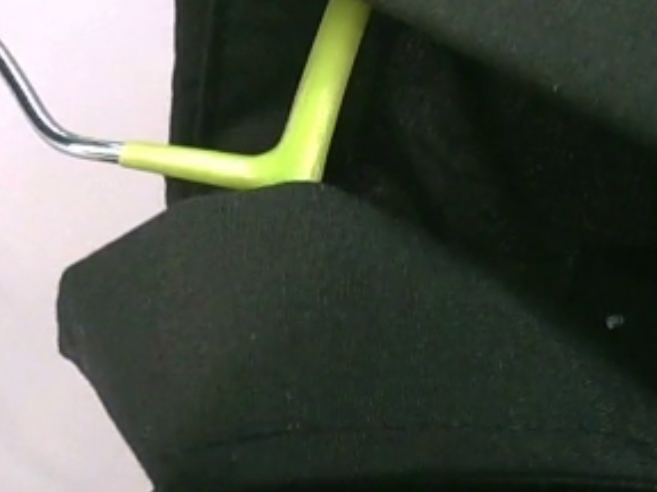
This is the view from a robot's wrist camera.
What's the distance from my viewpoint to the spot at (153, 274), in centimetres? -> 11.4 centimetres
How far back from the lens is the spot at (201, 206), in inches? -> 4.6 inches
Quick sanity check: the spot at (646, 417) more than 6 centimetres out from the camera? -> Yes
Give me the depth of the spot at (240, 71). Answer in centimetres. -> 13.6 centimetres
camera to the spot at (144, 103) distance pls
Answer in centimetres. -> 69.9 centimetres
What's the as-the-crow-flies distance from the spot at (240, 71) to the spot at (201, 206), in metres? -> 0.029 metres
